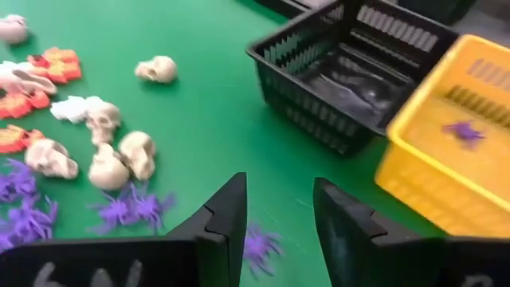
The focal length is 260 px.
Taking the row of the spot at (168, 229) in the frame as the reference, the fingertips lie above it.
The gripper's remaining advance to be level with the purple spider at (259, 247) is 0.027 meters.
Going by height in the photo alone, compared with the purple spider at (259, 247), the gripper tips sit higher.
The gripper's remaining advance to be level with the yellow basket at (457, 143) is 0.094 meters.
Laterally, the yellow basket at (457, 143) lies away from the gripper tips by 0.147 meters to the right.
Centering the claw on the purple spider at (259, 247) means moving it 0.009 meters to the left and 0.057 meters down.
